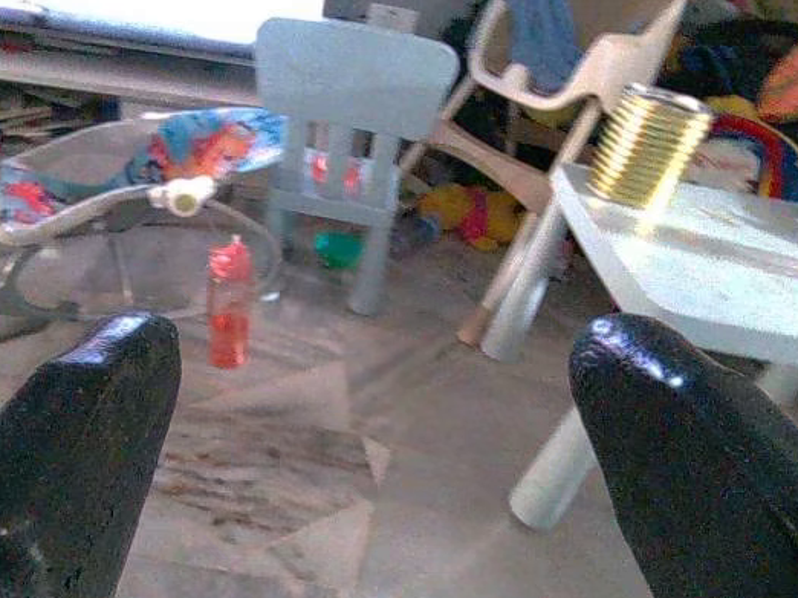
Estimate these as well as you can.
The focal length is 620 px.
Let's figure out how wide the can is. approx. 147 mm
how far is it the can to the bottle approx. 766 mm
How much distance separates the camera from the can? approx. 1020 mm
